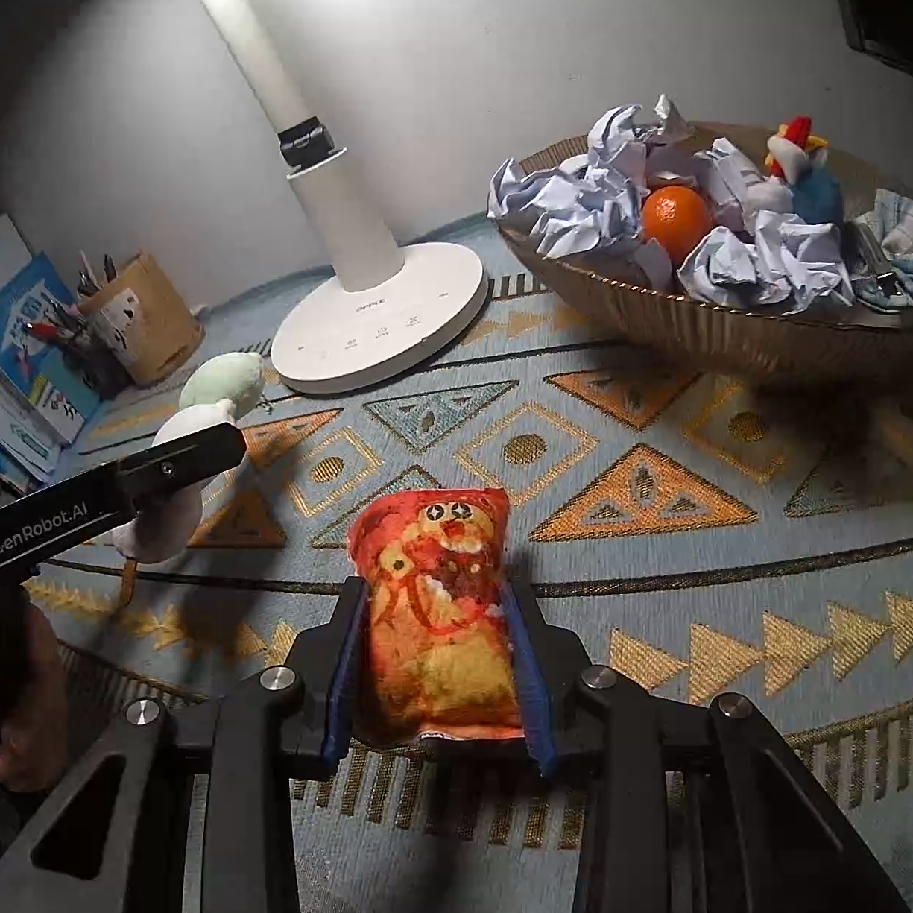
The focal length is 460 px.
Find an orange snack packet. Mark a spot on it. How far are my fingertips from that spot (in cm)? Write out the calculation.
Where the fingertips would meet: pixel (434, 597), depth ≈ 12.9 cm
Orange snack packet: pixel (427, 551), depth ≈ 11.8 cm
Forward = object depth − fingertip depth = 11.8 − 12.9 = -1.1 cm
Right of the fingertips ≈ -0.2 cm
Down from the fingertips ≈ -1.6 cm
Total distance = √(forward² + right² + down²) = √((-1.1)² + (-0.2)² + (-1.6)²) = 2.0 cm
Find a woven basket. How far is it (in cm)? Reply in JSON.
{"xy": [762, 349], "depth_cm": 11.1}
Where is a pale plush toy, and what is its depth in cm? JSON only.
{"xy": [224, 390], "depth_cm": 19.4}
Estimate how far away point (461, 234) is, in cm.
33.8
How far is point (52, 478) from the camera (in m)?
0.415
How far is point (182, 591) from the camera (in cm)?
21.7
